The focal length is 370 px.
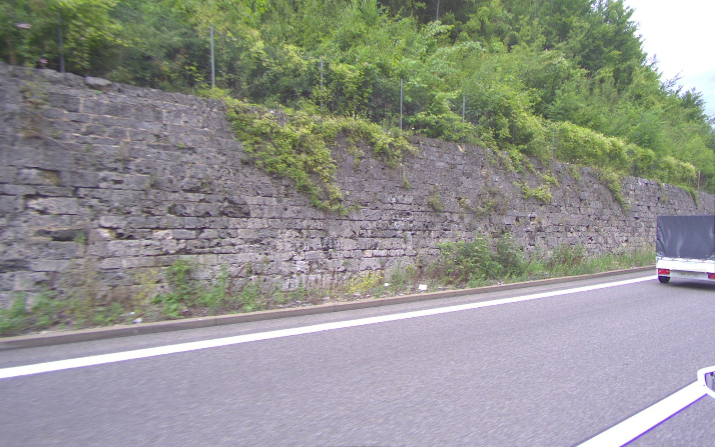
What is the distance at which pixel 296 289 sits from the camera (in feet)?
21.9

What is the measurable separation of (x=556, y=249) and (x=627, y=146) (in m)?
10.6

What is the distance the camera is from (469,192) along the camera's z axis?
10627mm

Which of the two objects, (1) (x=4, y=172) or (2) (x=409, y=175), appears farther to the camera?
(2) (x=409, y=175)

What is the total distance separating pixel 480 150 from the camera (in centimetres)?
1138

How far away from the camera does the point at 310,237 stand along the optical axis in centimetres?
768

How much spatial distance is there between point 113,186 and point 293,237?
10.4ft

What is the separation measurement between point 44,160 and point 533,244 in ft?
39.9

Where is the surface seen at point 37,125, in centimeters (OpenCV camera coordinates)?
(-503, -151, 571)

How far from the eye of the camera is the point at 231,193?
703cm

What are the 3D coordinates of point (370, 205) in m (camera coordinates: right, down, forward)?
(0.24, -0.46, 8.65)

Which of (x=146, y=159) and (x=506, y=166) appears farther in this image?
(x=506, y=166)

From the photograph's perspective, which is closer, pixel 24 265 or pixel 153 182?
pixel 24 265

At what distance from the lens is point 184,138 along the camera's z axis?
682cm

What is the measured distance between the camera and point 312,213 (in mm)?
7802

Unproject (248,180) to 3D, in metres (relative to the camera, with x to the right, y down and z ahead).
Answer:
(-2.22, -0.88, 7.29)

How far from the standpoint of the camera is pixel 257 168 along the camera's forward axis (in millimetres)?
7427

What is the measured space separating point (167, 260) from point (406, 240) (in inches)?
205

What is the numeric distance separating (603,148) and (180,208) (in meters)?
17.1

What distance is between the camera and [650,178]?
18.9 meters

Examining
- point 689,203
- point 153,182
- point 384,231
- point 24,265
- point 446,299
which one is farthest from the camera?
point 689,203

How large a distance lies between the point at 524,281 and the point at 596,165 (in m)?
10.2

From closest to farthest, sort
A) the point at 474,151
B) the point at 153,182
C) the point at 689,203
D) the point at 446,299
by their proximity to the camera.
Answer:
the point at 153,182 → the point at 446,299 → the point at 474,151 → the point at 689,203
